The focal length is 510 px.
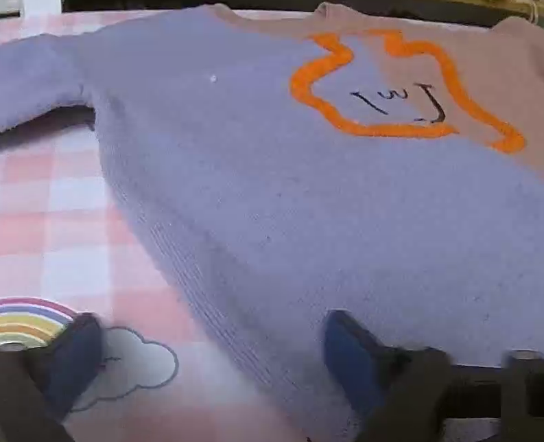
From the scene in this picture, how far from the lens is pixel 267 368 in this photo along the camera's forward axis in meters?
0.151

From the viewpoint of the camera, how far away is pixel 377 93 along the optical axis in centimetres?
33.1

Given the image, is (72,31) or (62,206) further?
(72,31)

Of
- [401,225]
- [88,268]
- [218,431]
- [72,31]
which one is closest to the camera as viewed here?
[218,431]

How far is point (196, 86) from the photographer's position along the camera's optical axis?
0.303 meters

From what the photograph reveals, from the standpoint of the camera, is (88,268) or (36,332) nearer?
(36,332)

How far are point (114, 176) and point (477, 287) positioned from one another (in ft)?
0.528

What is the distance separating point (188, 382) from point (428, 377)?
8.5 cm

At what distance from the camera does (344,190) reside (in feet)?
0.746

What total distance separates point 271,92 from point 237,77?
3.0cm

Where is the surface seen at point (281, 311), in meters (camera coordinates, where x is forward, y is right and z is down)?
(0.167, 0.003, 0.030)

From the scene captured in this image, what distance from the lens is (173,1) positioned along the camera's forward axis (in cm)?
52.1

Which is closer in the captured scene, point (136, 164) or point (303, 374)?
point (303, 374)

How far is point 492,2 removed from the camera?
59.2 centimetres

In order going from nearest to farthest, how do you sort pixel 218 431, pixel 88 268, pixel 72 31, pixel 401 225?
pixel 218 431, pixel 88 268, pixel 401 225, pixel 72 31

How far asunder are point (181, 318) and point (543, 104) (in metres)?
0.324

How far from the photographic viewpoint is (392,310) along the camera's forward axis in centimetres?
17.3

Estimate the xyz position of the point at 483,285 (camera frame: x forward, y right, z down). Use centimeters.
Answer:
(18.4, 8.1, 2.5)

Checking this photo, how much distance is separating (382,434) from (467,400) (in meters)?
0.022

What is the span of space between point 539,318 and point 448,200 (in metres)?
0.074

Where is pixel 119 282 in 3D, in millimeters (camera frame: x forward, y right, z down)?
(181, -55, 23)

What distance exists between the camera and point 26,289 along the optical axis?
171mm

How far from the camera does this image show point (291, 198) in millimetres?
220
